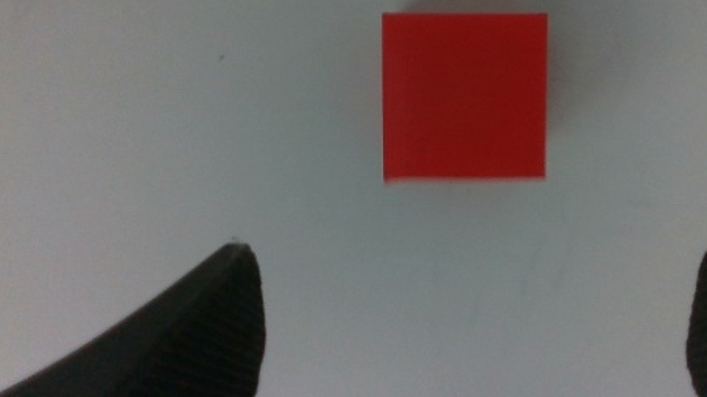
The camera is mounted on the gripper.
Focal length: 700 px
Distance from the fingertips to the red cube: 0.099 meters.
